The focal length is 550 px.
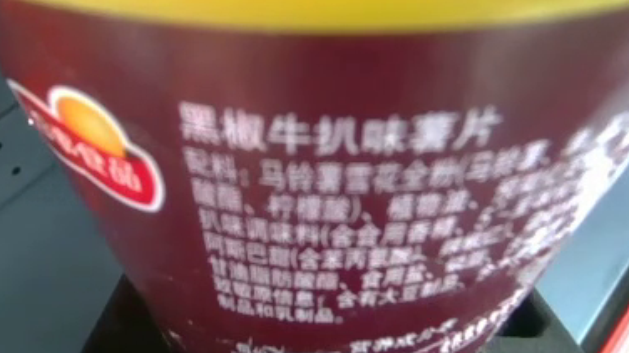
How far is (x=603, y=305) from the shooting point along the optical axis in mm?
295

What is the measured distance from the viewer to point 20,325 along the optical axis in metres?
0.27

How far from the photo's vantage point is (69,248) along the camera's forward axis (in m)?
0.29

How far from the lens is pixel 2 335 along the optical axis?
0.859 feet
